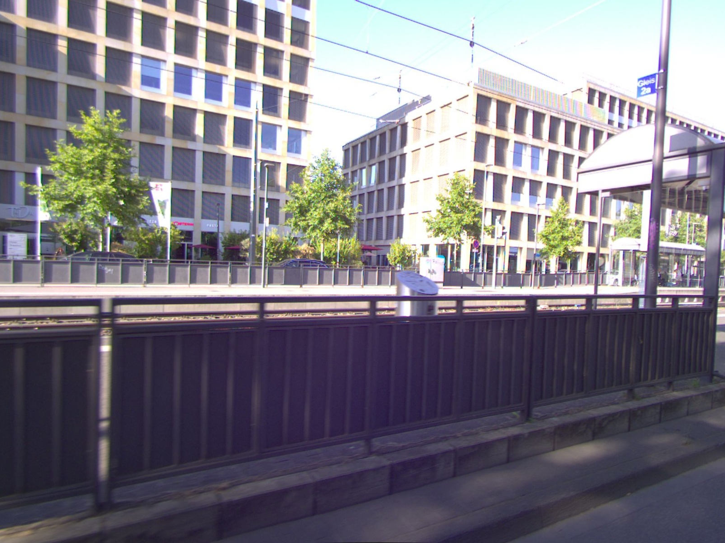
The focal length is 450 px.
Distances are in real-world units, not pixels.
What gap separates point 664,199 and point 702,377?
3.94 m

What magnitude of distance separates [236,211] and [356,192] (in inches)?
993

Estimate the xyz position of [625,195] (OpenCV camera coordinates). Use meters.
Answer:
(4.18, -1.16, 6.92)

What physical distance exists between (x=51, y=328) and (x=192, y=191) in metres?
36.8

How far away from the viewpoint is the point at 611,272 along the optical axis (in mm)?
28893

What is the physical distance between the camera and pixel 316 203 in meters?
29.0

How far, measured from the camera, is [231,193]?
149 ft

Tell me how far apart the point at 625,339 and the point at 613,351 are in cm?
19

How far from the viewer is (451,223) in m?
35.2

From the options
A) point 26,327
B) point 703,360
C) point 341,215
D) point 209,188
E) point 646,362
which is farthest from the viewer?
point 209,188

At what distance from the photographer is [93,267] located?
15.1 meters

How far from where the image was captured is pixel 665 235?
5467cm

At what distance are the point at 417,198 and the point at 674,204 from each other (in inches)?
1808

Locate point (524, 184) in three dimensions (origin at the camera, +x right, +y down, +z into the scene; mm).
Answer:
(18187, -9360, 49516)

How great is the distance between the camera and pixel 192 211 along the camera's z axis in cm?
4343

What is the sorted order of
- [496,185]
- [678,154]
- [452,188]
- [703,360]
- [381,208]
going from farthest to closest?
[381,208], [496,185], [452,188], [678,154], [703,360]

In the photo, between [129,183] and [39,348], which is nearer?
[39,348]

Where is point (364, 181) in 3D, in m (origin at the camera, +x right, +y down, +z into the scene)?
(0.38, -12.52, 64.67)

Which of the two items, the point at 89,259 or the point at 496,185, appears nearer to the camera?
the point at 89,259

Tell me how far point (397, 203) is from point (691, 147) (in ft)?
173

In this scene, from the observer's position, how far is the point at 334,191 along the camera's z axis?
30.4 m

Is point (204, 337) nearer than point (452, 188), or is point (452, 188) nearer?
point (204, 337)

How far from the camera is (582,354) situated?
380cm
